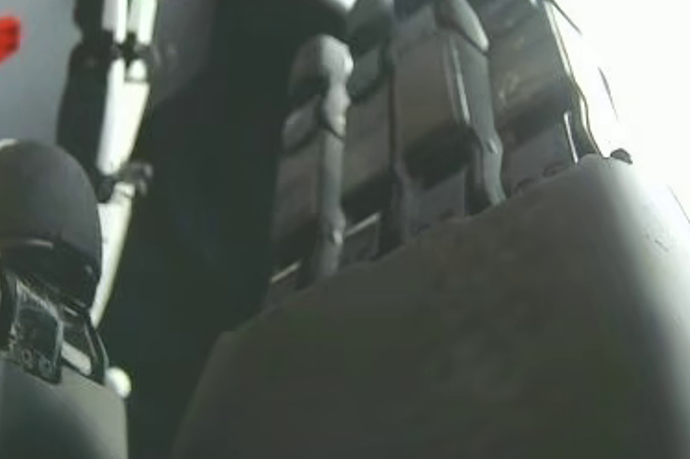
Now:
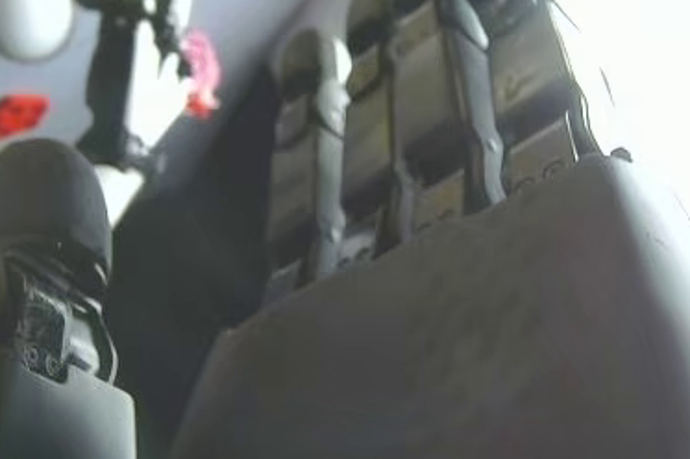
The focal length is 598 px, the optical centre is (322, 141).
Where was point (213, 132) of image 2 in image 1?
[208, 10]
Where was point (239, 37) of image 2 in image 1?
out of view
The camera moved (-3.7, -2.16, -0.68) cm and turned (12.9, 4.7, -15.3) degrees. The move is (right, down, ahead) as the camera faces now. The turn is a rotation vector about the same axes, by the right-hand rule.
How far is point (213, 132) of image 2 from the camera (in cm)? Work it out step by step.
In image 1: (208, 10)
Lens distortion: small
With the camera's turn undone = (208, 10) rotated by (-12.9, -4.7, 15.3) degrees = (181, 113)
Shift in x = 181 - 213 = -32 px
Pixels from centre = 181 - 322 = -141 px
Depth = (focal length * move right - pixels from centre * move ahead) / shift = (598 * (-3.7) - (-141) * (-0.68)) / (-32) = (-2212.6 - 95.88) / (-32) = -2308.48 / (-32) = 72.1 cm
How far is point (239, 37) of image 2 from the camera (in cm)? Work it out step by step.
In image 1: out of view, so can't triangulate
Estimated depth ≈ 52.3 cm
